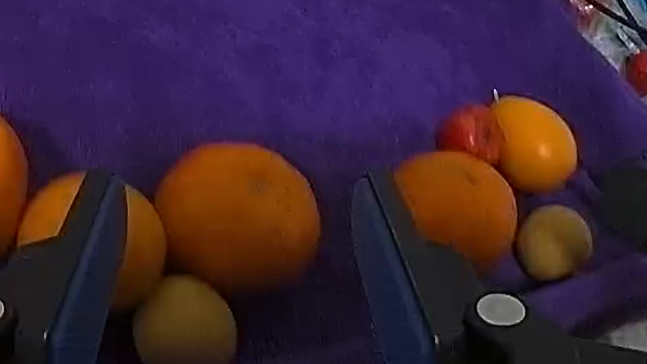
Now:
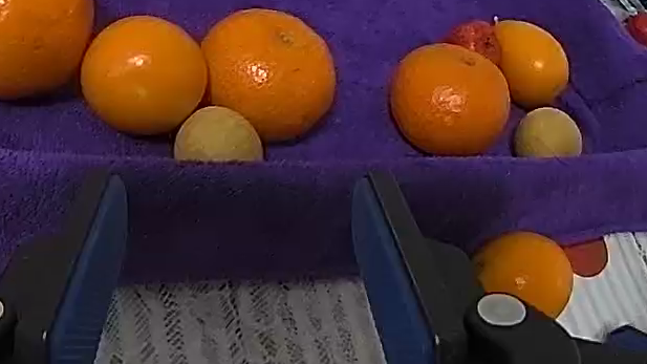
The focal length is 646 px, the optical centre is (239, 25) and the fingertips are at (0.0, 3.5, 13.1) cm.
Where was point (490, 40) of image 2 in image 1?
[490, 128]
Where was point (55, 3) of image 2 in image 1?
out of view
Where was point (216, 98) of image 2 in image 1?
[180, 263]
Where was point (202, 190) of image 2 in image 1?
out of view
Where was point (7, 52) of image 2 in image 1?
out of view
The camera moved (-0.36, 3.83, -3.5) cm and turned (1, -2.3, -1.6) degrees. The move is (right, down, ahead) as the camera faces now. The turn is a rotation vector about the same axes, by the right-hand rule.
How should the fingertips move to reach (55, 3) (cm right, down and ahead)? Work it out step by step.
In image 1: out of view, so can't triangulate
Estimated depth ~ 15.8 cm
Right of the camera = (x - centre x) * depth / focal length = (55 - 239) * 15.8 / 646 = -4.5 cm
Down from the camera = (y - centre y) * depth / focal length = (3 - 25) * 15.8 / 646 = -0.5 cm
From the fingertips = (right, down, depth) - fingertips = (-4.5, -0.5, 15.8) - (0.0, 3.5, 13.1) = (-4.5, -4.0, 2.7) cm
Between the fingers? no
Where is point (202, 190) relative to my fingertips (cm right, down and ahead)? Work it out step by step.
In image 1: out of view, so can't triangulate
Estimated depth ~ 13.8 cm
Right of the camera = (x - centre x) * depth / focal length = (202 - 239) * 13.8 / 646 = -0.8 cm
Down from the camera = (y - centre y) * depth / focal length = (190 - 25) * 13.8 / 646 = 3.5 cm
From the fingertips = (right, down, depth) - fingertips = (-0.8, 3.5, 13.8) - (0.0, 3.5, 13.1) = (-0.8, 0.0, 0.7) cm
Between the fingers? maybe
